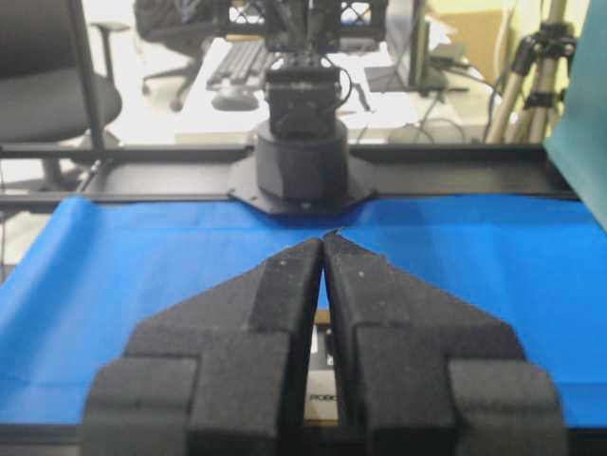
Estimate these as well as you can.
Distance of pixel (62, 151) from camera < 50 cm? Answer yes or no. no
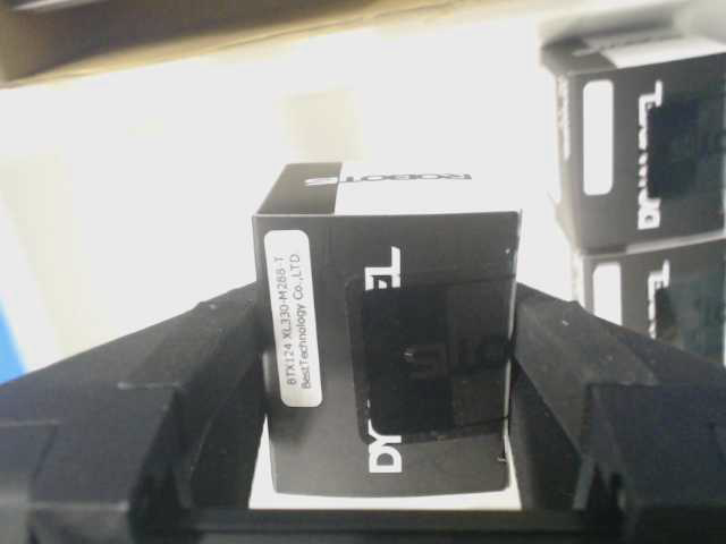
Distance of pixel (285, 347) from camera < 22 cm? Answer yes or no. yes
